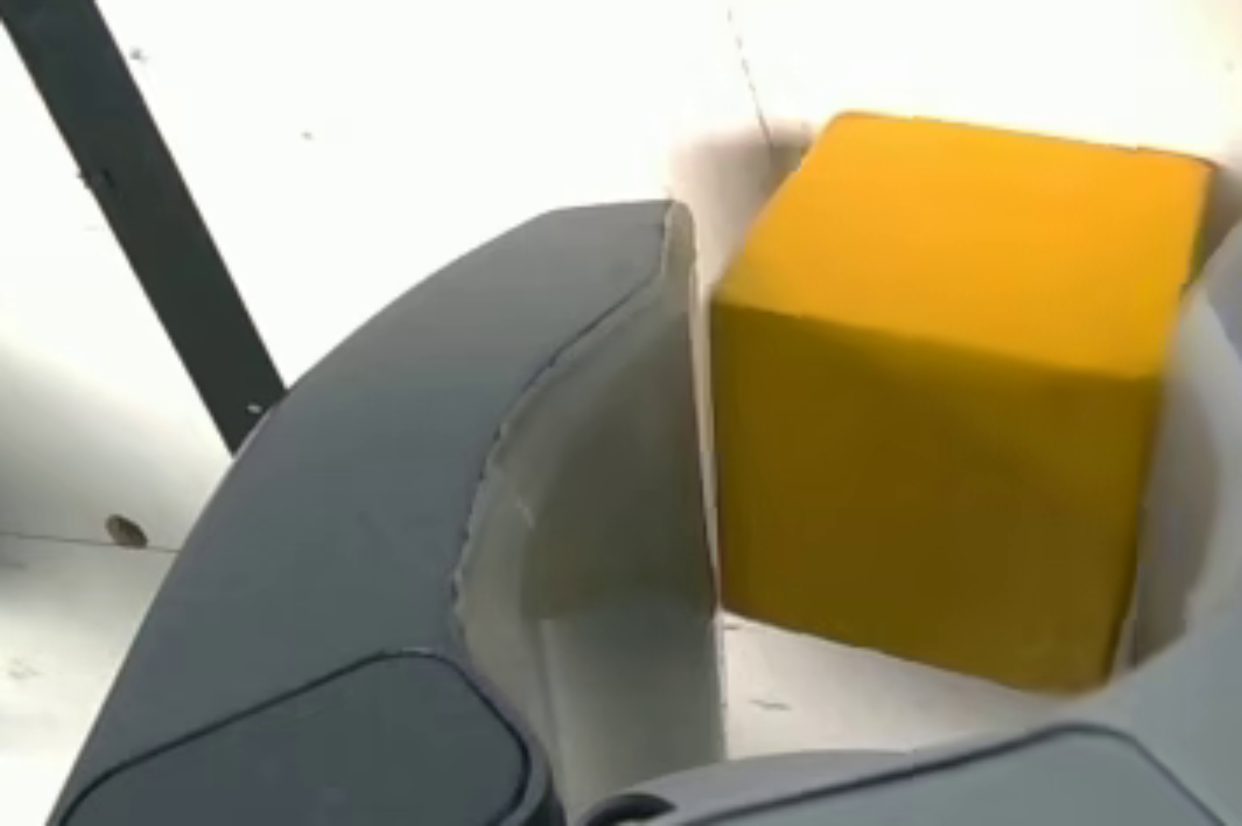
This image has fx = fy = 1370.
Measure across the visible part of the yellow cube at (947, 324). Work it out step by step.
Actual size ≈ 5.5 cm
Opposite edges: (879, 650), (989, 126)
Size in the image = √((989 − 879)² + (650 − 126)²) = 535 px
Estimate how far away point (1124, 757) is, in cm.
6.1
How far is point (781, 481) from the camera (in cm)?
12.4
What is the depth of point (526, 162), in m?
0.17
